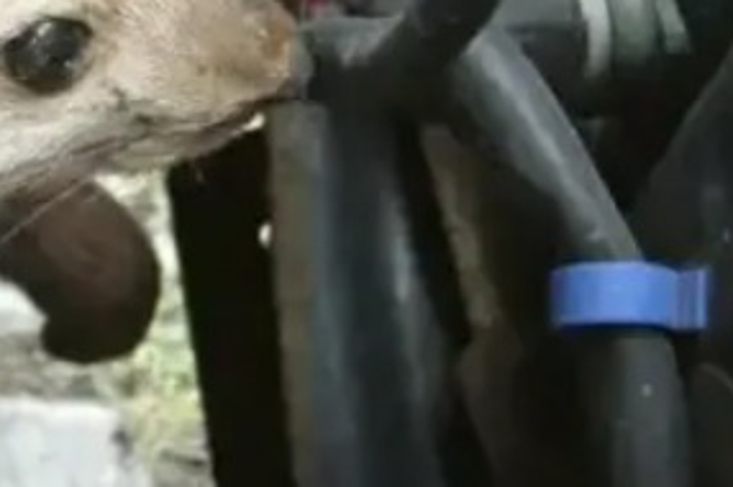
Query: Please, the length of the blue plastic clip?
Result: 26 millimeters
